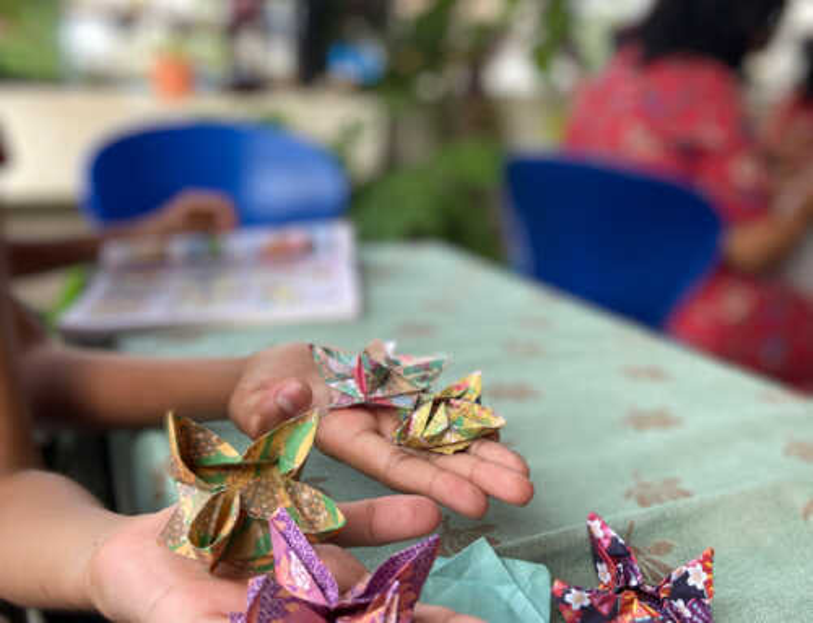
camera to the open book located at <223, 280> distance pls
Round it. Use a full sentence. From where the picture was taken, the open book located at <223, 280> is about 1.0 m away.
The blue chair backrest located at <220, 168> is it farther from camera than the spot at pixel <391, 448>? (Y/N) Y
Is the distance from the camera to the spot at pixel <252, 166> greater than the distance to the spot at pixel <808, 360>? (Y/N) Y
